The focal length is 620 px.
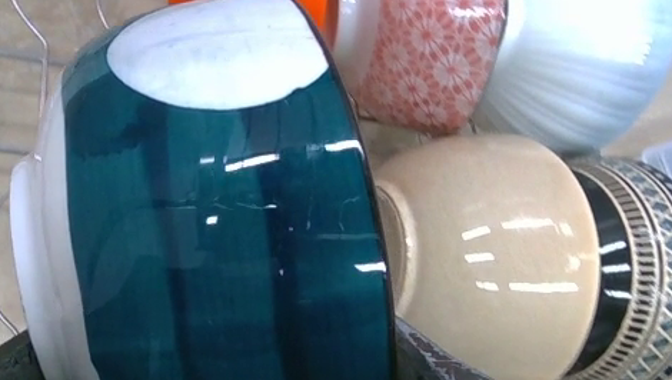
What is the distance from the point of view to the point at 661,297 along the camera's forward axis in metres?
0.256

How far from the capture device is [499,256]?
0.738 feet

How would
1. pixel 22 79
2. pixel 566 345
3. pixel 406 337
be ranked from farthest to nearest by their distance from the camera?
pixel 22 79, pixel 566 345, pixel 406 337

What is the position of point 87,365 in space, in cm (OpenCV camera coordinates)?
(-4.0, 2.8, 9.4)

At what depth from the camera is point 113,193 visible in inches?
3.66

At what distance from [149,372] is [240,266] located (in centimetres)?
2.2

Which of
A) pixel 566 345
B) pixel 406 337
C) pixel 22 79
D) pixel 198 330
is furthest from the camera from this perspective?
pixel 22 79

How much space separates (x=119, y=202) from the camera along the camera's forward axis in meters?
0.093

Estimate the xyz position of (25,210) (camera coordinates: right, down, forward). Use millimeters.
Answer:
(-53, 3, 99)

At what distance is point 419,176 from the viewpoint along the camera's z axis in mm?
239

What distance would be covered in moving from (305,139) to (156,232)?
0.028 m

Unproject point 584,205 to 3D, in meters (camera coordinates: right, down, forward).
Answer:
(0.090, 0.006, 0.237)

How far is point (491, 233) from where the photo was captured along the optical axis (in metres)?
0.226

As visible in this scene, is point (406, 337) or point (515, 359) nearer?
point (406, 337)

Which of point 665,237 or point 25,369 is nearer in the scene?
point 25,369

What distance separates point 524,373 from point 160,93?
0.183 metres

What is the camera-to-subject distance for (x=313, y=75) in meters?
0.104

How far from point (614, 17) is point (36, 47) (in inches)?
10.52

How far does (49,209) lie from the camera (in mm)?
95

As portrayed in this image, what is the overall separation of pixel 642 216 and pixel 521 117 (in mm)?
72

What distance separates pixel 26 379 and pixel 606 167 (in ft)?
0.844

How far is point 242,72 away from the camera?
0.102 meters

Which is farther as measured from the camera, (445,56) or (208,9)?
(445,56)
